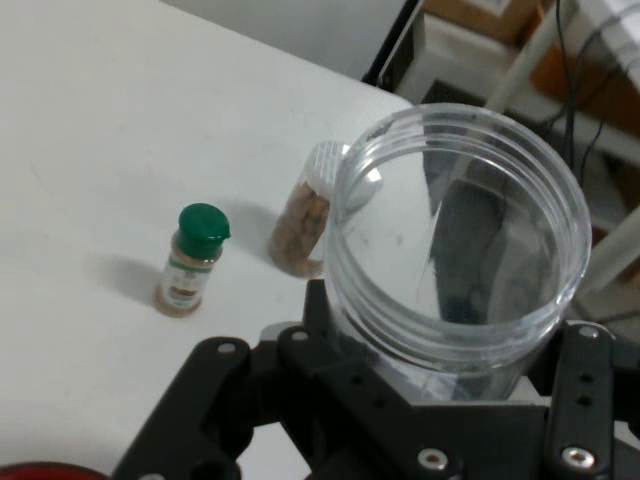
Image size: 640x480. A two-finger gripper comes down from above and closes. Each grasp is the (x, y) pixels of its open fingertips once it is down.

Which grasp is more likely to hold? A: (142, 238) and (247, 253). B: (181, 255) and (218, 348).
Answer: A

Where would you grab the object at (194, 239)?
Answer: [[158, 235], [235, 261]]

